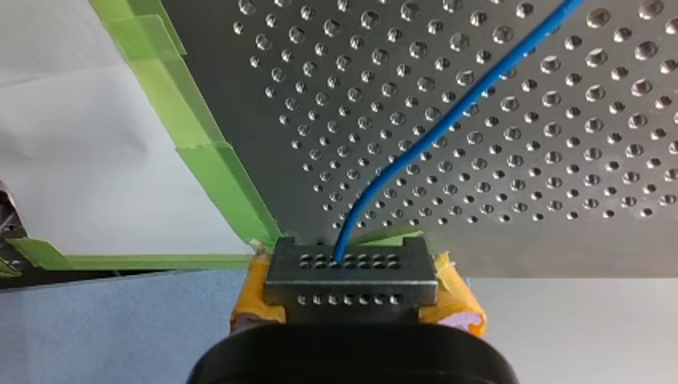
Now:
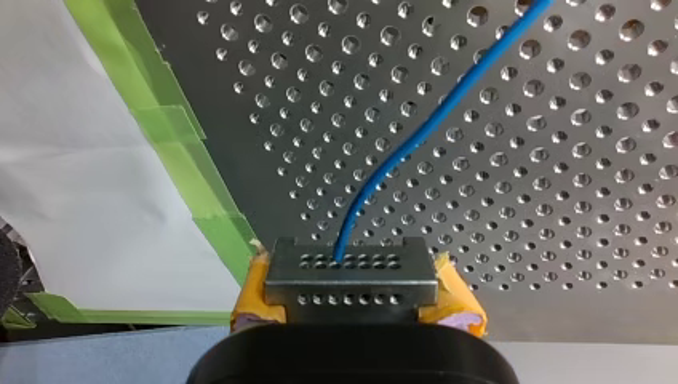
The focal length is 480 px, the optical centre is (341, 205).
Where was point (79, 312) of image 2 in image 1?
[64, 259]
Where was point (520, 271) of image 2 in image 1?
[523, 200]
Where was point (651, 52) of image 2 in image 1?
out of view
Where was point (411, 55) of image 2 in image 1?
out of view
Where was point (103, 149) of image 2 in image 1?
[76, 71]
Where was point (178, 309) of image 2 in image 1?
[166, 253]
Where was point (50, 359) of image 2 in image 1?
[37, 306]
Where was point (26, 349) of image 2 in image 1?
[12, 297]
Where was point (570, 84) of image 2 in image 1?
out of view
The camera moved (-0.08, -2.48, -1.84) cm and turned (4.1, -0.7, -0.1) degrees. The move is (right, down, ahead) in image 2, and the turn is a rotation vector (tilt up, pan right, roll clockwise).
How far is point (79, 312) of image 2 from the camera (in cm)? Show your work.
In image 1: (64, 259)
Lens distortion: small
Corrected for the turn = (64, 259) rotated by (-4.1, 0.7, 0.1) degrees = (69, 293)
Disparity in y = 293 - 312 = -19 px
Pixels from centre = 293 - 205 = 88 px
Depth = (focal length · move down - pixels from centre · move ahead) / disparity = (480 · (-2.48) - 88 · (-1.84)) / (-19) = (-1190.4 - (-161.92)) / (-19) = -1028.48 / (-19) = 54.1 cm
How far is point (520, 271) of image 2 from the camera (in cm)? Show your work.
In image 1: (523, 200)
Lens distortion: small
Corrected for the turn = (523, 200) rotated by (-4.1, 0.7, 0.1) degrees = (530, 235)
Disparity in y = 235 - 271 = -36 px
Pixels from centre = 235 - 205 = 30 px
Depth = (focal length · move down - pixels from centre · move ahead) / disparity = (480 · (-2.48) - 30 · (-1.84)) / (-36) = (-1190.4 - (-55.2)) / (-36) = -1135.2 / (-36) = 31.5 cm
